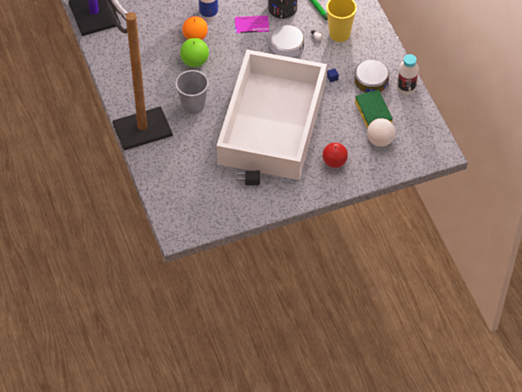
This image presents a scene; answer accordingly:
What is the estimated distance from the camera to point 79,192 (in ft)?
15.308

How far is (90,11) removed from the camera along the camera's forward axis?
3845 mm

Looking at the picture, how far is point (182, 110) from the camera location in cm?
369.3

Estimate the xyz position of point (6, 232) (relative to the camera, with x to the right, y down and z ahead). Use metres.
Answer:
(-0.772, 0.110, 4.582)

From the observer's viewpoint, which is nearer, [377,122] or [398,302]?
[377,122]

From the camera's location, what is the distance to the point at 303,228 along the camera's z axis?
4592 mm

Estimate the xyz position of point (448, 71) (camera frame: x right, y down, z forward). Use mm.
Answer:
(507, -337, 4095)

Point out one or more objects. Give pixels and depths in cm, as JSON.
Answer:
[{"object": "bottle", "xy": [408, 75], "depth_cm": 365.9}, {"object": "card", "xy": [251, 24], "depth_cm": 385.1}]

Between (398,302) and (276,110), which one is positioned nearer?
(276,110)

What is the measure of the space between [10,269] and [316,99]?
1.328 metres

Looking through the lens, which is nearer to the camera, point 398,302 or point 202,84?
point 202,84

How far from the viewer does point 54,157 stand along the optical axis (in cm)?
474.2

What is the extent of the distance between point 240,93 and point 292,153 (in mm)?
198

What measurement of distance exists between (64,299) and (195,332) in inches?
15.93

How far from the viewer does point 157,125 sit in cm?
364.9

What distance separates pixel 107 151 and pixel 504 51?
153.8cm

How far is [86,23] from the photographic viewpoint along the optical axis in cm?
383.3

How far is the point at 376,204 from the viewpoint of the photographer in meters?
4.642
